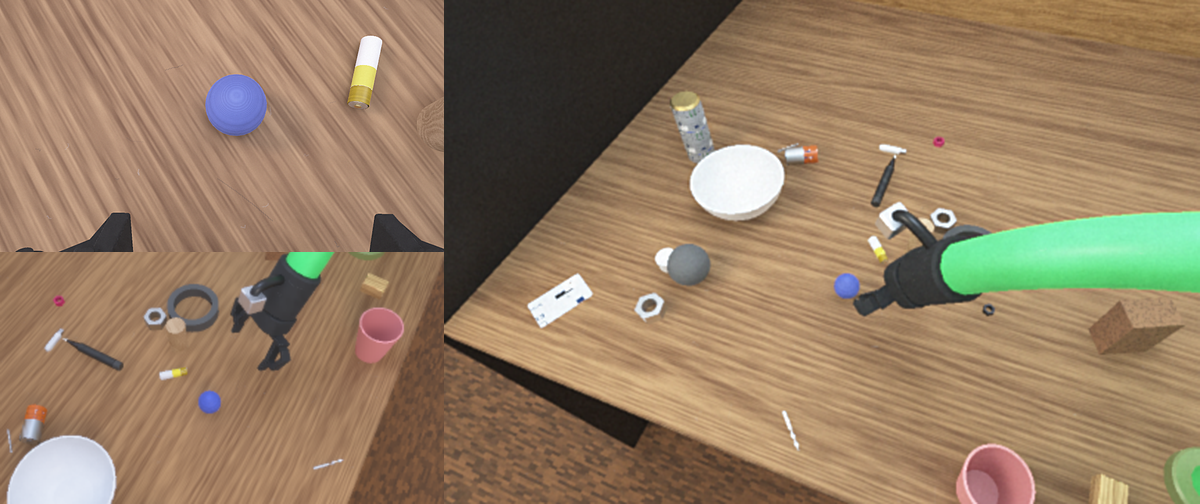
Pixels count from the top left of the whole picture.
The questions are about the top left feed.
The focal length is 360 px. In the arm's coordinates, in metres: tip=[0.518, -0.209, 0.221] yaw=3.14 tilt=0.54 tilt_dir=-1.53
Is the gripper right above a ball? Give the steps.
Ball: at (236, 105)
Where the gripper would land: (240, 224)
Gap right in the picture ≈ -0.003 m
Gap up in the picture ≈ 0.070 m
Picture right, in the arm's axes = (cos(yaw), sin(yaw)) = (cos(3.14), sin(3.14)) = (-1.000, 0.002)
Picture up, in the arm's axes = (-sin(yaw), cos(yaw)) = (-0.002, -1.000)
Move = gap right * picture right + gap up * picture up = -0.003 * (-1.000, 0.002) + 0.070 * (-0.002, -1.000) = (0.003, -0.070) m
Target = tip + move = (0.518, -0.209) + (0.003, -0.070) = (0.521, -0.279) m
Length of the move = sqrt(0.003^2 + (-0.070)^2) = 0.070 m
Lined up (within 0.02 m)? 0.070 >= 0.02, so no
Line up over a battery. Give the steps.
Battery: at (365, 72)
Where the gripper would land: (240, 224)
Gap right in the picture ≈ 0.085 m
Gap up in the picture ≈ 0.100 m
Picture right, in the arm's axes = (cos(yaw), sin(yaw)) = (cos(3.14), sin(3.14)) = (-1.000, 0.002)
Picture up, in the arm's axes = (-sin(yaw), cos(yaw)) = (-0.002, -1.000)
Move = gap right * picture right + gap up * picture up = 0.085 * (-1.000, 0.002) + 0.100 * (-0.002, -1.000) = (-0.085, -0.100) m
Target = tip + move = (0.518, -0.209) + (-0.085, -0.100) = (0.433, -0.309) m
Length of the move = sqrt((-0.085)^2 + (-0.100)^2) = 0.131 m
Already lined up (within 0.02 m)? 0.131 >= 0.02, so no
